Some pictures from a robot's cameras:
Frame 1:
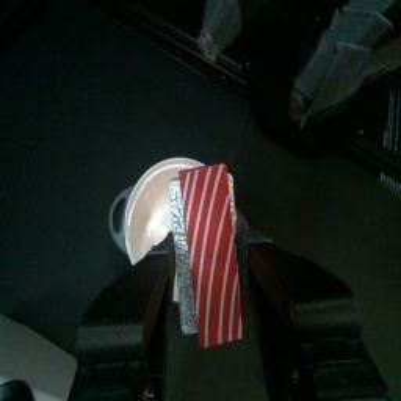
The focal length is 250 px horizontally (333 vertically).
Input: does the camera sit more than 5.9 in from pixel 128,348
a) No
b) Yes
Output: a
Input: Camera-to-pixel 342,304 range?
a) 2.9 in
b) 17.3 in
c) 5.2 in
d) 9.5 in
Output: a
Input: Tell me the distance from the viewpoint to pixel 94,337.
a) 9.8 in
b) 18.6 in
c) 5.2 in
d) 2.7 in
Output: d
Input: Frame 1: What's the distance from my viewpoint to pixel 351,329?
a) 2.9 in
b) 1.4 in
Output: a
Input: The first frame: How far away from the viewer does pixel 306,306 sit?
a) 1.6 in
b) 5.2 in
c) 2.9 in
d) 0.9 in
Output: c
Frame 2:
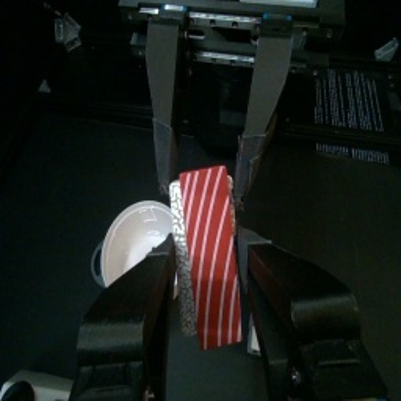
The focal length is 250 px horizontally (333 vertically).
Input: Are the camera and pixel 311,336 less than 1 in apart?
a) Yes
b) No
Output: b
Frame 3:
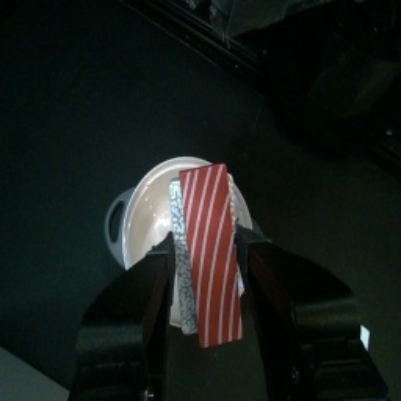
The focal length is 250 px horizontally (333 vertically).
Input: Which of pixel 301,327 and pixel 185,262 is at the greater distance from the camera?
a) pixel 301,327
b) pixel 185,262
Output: b
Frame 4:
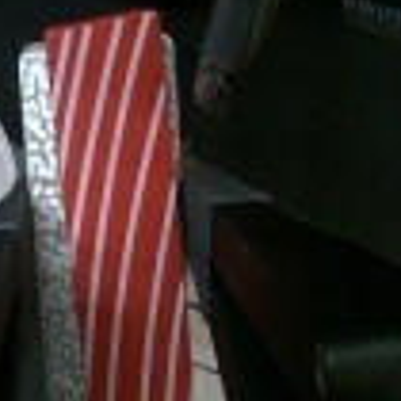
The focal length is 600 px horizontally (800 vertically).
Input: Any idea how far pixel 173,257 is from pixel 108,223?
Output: 0.6 in
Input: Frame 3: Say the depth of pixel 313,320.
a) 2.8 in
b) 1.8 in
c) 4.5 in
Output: a
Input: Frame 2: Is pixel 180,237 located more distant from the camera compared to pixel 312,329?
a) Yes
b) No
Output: a
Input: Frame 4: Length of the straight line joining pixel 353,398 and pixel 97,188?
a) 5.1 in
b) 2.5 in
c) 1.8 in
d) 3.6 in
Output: b
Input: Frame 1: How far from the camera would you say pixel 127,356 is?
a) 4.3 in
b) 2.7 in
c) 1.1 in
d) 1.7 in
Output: b
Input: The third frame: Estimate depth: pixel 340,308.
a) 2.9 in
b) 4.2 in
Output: a
